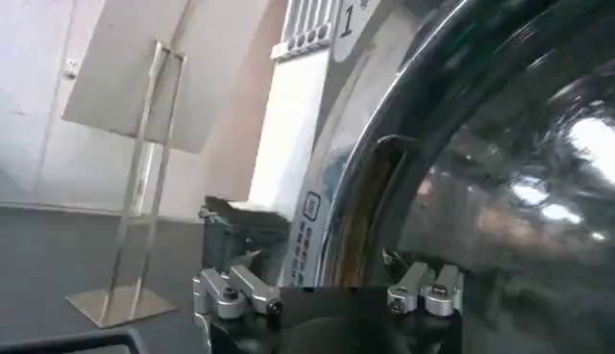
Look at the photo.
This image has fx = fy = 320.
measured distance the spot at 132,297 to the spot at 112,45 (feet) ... 3
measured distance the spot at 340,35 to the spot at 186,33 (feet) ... 4
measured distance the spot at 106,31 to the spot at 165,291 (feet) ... 4
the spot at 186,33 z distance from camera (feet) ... 4
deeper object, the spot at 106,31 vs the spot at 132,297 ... spot at 132,297
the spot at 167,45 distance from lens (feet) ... 4
